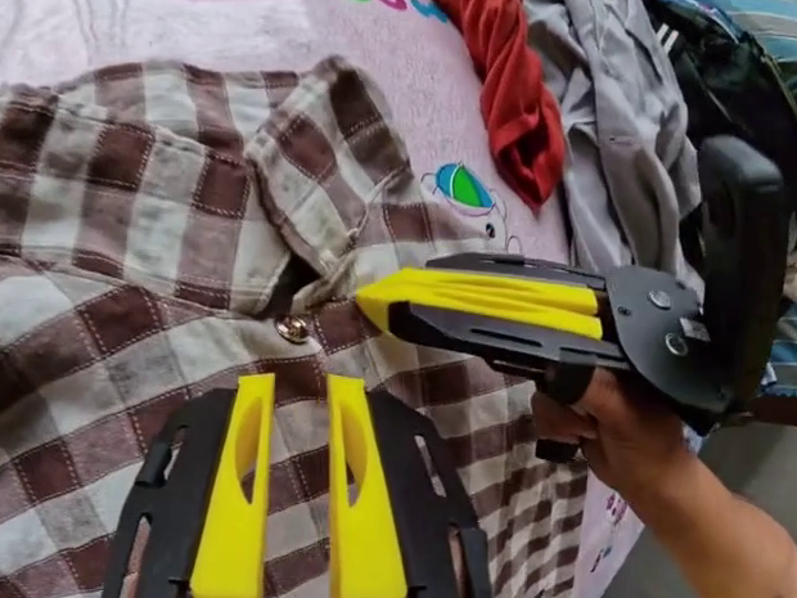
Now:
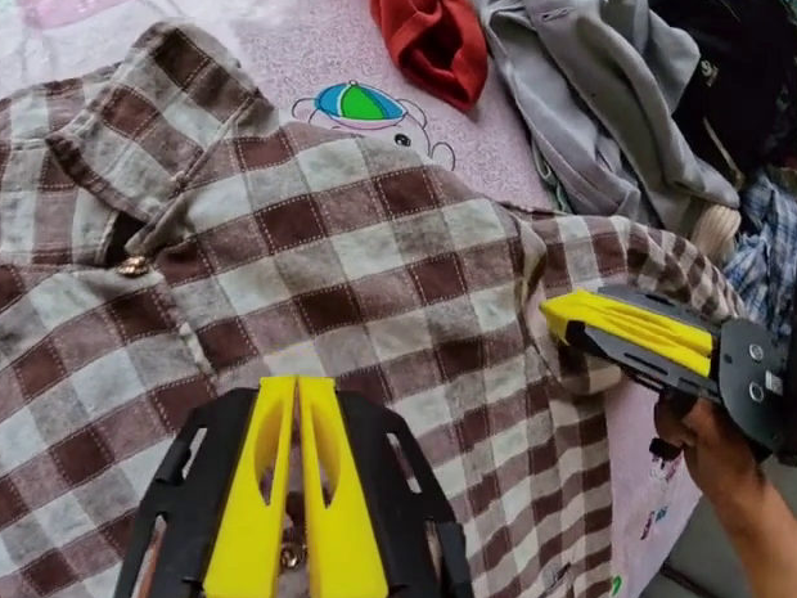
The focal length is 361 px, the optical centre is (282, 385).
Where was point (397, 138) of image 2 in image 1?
[487, 227]
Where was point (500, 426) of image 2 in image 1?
[522, 484]
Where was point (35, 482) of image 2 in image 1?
hidden
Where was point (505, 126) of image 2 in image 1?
[555, 225]
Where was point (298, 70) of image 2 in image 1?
[424, 139]
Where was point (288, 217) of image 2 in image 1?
hidden
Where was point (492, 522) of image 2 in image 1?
[503, 559]
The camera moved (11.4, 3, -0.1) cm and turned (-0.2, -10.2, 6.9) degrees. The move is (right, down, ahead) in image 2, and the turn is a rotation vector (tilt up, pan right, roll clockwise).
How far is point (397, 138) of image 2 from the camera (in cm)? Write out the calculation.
Match in image 1: (487, 227)
Lens distortion: too large to triangulate
Estimated depth ≈ 23.1 cm
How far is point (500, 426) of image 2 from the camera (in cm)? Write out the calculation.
Match in image 1: (522, 484)
Lens distortion: too large to triangulate
Estimated depth ≈ 23.8 cm
